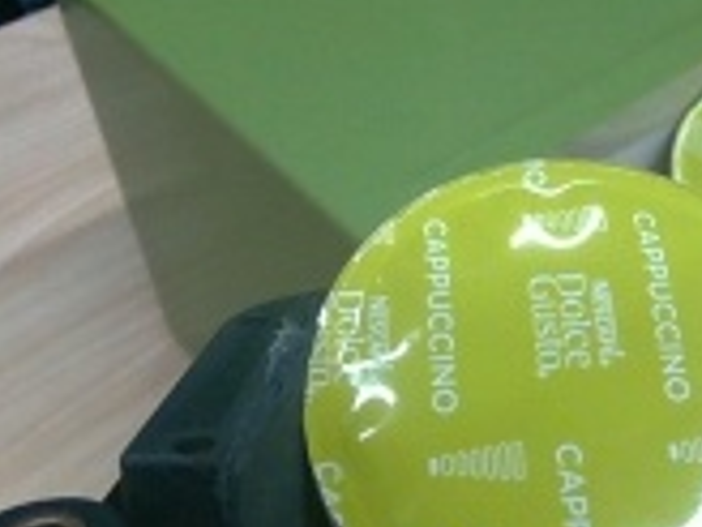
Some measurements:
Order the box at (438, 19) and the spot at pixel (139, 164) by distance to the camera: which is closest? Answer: The box at (438, 19).
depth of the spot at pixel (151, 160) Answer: 22.4 cm.
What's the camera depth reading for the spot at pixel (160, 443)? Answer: 7.5 cm.
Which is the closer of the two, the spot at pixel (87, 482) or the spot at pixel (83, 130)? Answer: The spot at pixel (87, 482).
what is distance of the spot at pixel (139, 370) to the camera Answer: 29.8 cm.
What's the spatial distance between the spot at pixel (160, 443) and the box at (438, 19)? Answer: 14.2 cm.
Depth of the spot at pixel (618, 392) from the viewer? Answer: 8.6 cm.
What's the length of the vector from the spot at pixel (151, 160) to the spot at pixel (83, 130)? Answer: 16.9 cm.
